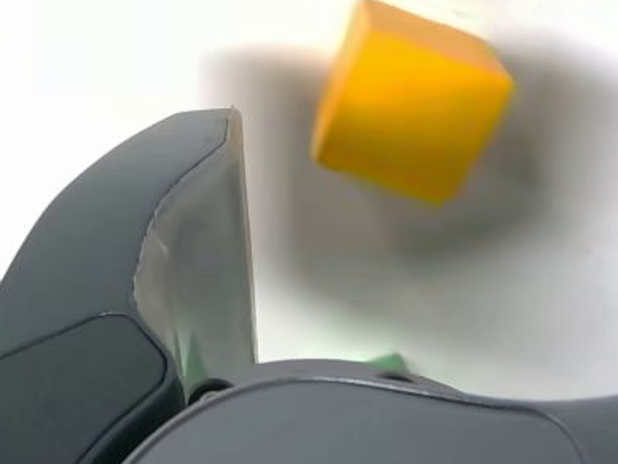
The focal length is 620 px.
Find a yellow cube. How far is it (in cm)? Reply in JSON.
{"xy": [418, 91], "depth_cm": 15.8}
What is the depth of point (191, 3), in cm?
19.5
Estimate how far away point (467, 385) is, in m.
0.251
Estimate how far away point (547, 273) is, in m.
0.222
